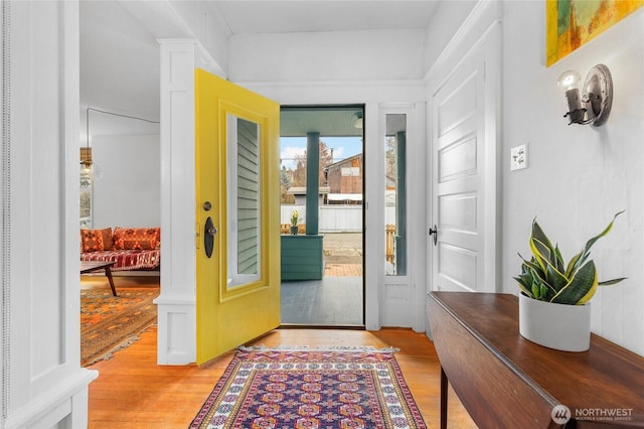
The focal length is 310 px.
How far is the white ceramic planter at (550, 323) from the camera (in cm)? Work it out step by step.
Edge pixels: (519, 319), (590, 329)
Real span ≈ 19.4 cm
Span in pixels = √((590 − 519)² + (329 − 319)²) = 72 px
Depth = focal length × real span / span in pixels = 310 × 19.4 / 72 = 83.5 cm
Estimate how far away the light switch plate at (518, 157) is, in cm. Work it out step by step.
Edge pixels: (519, 145), (519, 170)
Real span ≈ 11.8 cm
Span in pixels = 170 − 145 = 25 px
Depth = focal length × real span / span in pixels = 310 × 11.8 / 25 = 146.3 cm
